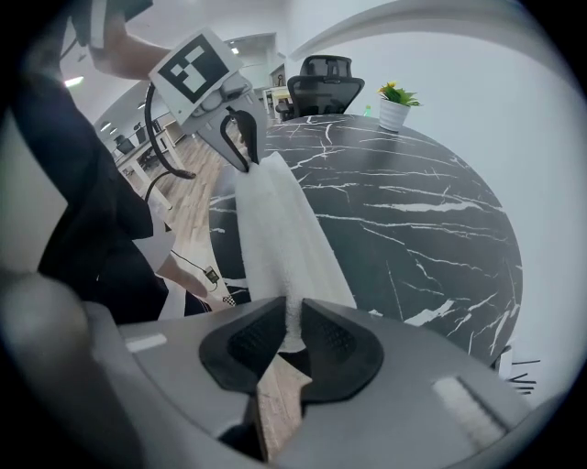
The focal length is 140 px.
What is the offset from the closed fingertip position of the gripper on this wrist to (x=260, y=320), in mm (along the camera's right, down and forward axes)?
(-15, 3, -31)

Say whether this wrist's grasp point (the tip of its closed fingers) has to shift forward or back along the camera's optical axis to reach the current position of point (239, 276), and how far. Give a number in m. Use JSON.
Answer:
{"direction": "forward", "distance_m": 0.028}

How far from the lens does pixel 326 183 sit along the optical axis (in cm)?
20.5

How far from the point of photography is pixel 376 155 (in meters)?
0.253

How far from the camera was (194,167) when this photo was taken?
72.03 inches

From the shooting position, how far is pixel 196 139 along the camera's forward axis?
9.165ft

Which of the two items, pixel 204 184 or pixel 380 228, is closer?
pixel 380 228

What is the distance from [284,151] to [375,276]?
0.937 ft

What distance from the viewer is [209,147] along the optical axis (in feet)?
7.328

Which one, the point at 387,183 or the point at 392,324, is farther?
the point at 387,183

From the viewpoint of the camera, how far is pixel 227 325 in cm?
6.0

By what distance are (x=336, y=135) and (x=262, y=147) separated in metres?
0.235

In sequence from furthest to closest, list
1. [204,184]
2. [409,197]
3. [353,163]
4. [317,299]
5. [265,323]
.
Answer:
[204,184] → [353,163] → [409,197] → [317,299] → [265,323]

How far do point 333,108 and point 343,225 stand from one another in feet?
3.992

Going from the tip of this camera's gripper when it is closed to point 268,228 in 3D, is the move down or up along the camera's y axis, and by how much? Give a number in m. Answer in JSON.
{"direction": "up", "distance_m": 0.055}

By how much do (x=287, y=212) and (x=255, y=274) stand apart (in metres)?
0.076

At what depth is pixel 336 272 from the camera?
13.2cm

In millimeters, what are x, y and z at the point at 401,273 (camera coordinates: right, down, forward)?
(110, 45, 121)

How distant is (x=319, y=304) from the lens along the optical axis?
9.2 centimetres

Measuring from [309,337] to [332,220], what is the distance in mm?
126

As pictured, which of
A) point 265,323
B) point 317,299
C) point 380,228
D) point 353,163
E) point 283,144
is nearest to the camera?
point 265,323

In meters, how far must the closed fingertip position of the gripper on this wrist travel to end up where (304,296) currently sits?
0.016

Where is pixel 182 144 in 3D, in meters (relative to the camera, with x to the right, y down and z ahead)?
(-3.198, -2.417, 2.826)

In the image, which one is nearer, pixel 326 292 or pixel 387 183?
pixel 326 292

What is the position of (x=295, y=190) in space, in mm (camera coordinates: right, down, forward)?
(-1, -54, 183)

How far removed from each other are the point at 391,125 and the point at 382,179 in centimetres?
34.5

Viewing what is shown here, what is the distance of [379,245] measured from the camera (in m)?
0.141
